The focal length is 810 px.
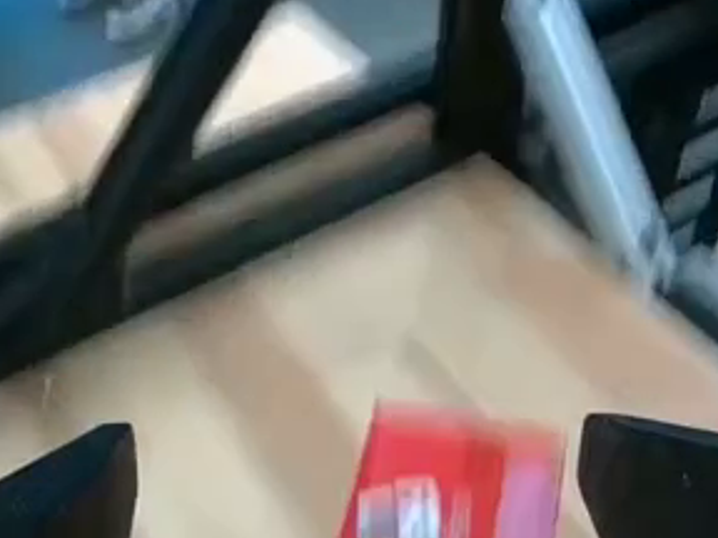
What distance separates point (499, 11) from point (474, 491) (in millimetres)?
283

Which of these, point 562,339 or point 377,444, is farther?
point 562,339

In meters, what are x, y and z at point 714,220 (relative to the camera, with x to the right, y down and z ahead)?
(0.228, -0.030, 0.551)

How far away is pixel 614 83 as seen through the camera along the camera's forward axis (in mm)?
430

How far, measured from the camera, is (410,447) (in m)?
0.16

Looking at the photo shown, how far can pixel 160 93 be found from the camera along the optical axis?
0.967ft

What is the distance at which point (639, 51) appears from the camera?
44.1 centimetres

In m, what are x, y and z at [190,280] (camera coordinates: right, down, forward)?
(-0.075, 0.005, 0.351)

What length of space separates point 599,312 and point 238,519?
6.71 inches

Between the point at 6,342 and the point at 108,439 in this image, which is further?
the point at 6,342

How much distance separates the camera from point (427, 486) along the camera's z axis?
6.04 inches

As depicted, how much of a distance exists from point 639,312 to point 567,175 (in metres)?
0.07

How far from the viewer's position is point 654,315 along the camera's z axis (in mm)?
342

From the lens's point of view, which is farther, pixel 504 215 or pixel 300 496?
pixel 504 215

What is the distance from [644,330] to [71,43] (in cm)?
173.4

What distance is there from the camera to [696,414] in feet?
1.01

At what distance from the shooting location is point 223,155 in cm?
39.0

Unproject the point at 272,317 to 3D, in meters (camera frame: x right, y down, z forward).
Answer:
(-0.038, 0.021, 0.345)

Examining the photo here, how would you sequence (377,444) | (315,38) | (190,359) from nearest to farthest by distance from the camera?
(377,444) < (190,359) < (315,38)

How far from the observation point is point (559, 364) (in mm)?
326

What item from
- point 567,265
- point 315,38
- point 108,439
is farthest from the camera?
point 315,38

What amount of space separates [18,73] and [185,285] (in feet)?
5.21

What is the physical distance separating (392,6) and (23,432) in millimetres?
1621
